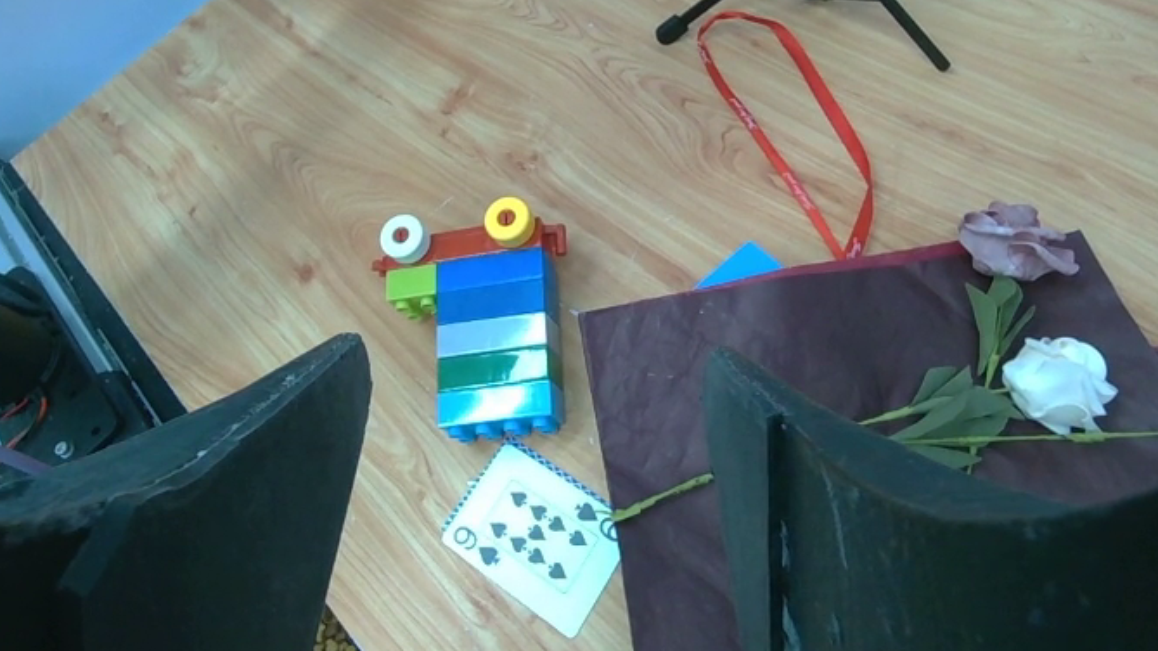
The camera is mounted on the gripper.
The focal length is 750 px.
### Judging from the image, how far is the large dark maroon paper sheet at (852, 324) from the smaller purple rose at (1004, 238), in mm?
85

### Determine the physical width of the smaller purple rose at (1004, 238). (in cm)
5.2

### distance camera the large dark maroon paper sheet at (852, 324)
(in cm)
38.7

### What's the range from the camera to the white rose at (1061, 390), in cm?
33.3

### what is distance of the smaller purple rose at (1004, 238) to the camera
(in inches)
14.6

